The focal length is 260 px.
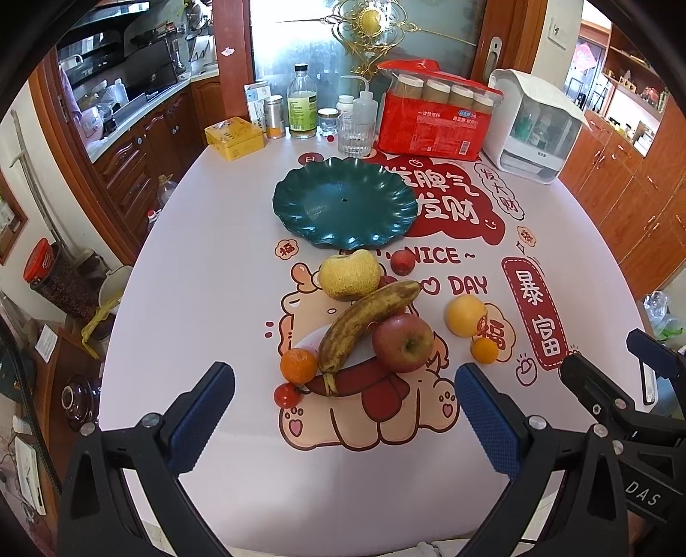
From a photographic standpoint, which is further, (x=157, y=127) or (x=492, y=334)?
(x=157, y=127)

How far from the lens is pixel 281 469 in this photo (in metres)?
0.23

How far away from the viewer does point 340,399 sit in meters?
0.28

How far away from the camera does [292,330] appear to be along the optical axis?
12.51 inches

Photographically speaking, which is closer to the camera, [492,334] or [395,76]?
[492,334]

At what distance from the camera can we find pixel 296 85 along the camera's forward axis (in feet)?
1.54

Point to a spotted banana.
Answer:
(365, 323)

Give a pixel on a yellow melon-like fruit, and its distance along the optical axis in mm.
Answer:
(350, 274), 291 mm

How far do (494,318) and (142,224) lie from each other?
5.272ft

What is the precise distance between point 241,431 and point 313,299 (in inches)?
7.38

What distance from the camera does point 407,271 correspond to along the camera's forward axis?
1.165 feet

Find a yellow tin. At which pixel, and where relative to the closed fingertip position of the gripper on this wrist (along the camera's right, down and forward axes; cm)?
[233,138], offset (-24.9, -38.7, 37.0)

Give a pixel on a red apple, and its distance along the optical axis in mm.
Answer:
(403,342), 257 mm

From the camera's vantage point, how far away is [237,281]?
0.35m

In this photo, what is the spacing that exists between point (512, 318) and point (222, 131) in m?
0.74

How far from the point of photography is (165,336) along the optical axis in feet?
0.98

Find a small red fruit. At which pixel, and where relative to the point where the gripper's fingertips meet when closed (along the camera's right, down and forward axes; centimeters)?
(402, 261), offset (8.2, -7.4, 21.6)

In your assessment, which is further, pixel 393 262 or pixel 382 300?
pixel 393 262

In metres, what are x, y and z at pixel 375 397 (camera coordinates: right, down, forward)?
(0.039, 0.120, 0.278)

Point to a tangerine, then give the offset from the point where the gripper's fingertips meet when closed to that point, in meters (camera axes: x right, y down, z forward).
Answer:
(299, 364), offset (-0.043, 0.042, 0.132)

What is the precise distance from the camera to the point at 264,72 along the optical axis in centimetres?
50.2

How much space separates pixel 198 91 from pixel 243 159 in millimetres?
1739

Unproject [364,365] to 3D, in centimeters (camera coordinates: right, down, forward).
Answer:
(2.7, 8.7, 29.8)
